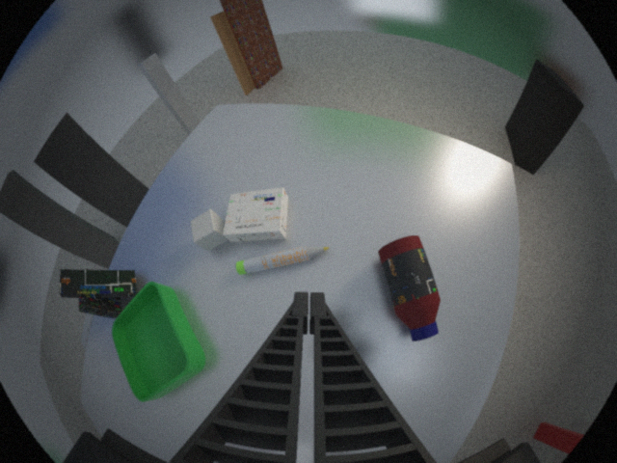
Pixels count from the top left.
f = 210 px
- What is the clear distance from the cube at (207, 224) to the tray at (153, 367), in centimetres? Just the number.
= 9
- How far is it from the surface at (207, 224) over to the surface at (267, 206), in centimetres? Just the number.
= 9
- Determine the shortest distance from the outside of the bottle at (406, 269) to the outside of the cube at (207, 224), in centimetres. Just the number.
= 20
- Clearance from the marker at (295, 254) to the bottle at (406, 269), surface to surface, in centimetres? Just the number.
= 6
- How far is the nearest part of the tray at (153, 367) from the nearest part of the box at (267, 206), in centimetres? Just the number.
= 13
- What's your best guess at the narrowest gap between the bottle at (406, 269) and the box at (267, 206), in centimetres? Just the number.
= 12
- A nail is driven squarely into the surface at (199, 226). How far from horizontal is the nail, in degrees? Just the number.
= 90
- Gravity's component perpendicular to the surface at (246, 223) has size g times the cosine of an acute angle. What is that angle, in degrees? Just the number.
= 0
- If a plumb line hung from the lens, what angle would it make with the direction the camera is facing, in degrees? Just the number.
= 26
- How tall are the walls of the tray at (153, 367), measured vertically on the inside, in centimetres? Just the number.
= 3
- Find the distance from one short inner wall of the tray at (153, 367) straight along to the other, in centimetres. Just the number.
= 16
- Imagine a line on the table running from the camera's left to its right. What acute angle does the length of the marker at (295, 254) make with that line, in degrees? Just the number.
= 11
